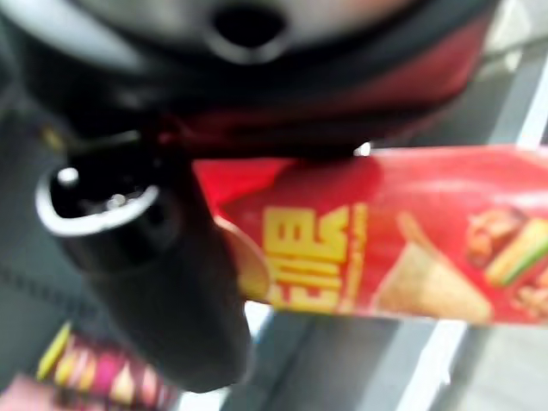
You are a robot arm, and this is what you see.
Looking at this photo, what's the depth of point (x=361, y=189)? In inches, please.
2.6 in.

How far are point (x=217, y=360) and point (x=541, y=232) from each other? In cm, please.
8.7 cm.

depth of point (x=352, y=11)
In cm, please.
3.9 cm.

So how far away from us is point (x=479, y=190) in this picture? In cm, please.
6.3 cm.

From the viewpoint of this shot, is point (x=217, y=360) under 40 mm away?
No.

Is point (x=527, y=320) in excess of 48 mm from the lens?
Yes.

